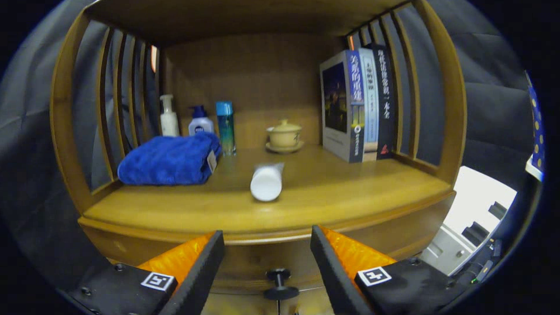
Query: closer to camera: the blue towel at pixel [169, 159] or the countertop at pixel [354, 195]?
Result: The countertop.
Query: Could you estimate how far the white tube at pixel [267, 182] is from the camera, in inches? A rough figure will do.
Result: About 10 inches.
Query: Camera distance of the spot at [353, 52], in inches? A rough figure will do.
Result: About 12 inches.
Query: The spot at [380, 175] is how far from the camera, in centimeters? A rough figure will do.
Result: About 31 centimeters.
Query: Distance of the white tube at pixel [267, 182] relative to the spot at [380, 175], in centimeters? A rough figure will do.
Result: About 20 centimeters.
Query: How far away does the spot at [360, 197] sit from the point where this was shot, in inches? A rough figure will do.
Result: About 10 inches.
